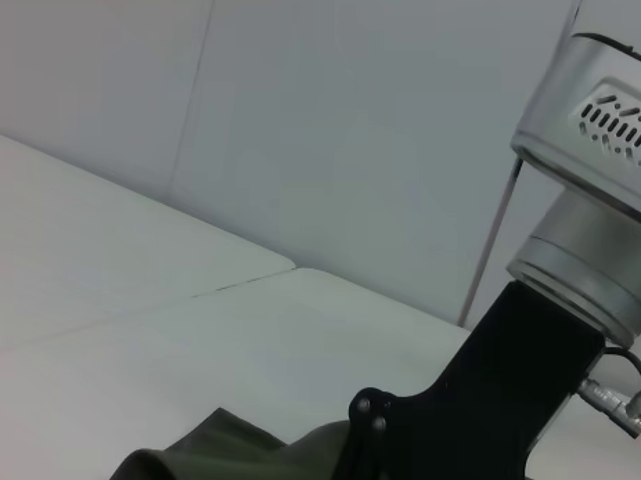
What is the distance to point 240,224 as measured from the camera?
0.94 metres

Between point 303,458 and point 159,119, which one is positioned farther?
point 159,119

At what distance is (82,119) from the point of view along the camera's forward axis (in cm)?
100.1

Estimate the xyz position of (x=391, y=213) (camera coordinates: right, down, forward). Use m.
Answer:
(0.072, -0.027, 0.868)

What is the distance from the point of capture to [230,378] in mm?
572

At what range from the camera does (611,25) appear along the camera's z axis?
759 mm

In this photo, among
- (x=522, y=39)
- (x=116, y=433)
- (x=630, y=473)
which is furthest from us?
(x=522, y=39)

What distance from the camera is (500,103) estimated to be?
2.648 ft

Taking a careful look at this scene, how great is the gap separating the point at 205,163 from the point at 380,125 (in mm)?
211

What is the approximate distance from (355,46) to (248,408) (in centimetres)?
44.6

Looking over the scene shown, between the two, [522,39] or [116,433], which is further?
[522,39]

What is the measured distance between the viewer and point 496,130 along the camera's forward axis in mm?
813

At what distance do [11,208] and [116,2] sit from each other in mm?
298

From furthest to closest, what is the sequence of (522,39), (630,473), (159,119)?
1. (159,119)
2. (522,39)
3. (630,473)

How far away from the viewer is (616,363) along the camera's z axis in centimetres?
80.7

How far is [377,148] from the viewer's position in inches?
33.96

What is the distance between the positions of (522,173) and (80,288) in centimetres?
42.1

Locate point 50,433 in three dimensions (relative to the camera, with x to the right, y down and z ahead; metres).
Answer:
(-0.143, 0.103, 0.439)

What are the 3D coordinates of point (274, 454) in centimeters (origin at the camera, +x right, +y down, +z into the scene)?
(-2.6, 12.2, 47.6)

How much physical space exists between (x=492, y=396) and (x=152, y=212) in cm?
64.9

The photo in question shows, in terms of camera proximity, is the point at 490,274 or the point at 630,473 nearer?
the point at 630,473

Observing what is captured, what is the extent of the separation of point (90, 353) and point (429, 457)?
0.922 feet

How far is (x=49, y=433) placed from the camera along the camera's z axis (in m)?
0.44
